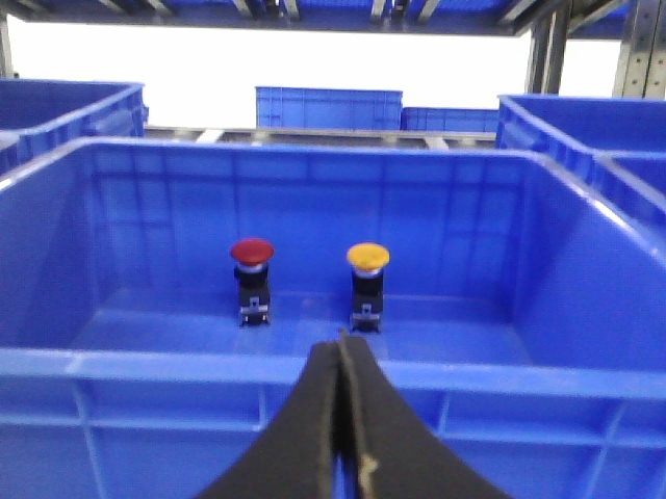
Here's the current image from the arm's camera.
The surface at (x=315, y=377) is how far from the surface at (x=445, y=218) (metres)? Approximately 0.422 m.
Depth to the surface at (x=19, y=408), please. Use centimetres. Approximately 19.6 cm.
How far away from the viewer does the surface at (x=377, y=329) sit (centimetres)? Approximately 48.5 cm.
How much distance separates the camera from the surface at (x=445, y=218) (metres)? Approximately 0.497 m.
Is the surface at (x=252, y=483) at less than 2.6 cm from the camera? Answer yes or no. No.
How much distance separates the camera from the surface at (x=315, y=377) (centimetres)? Approximately 9.3 cm.
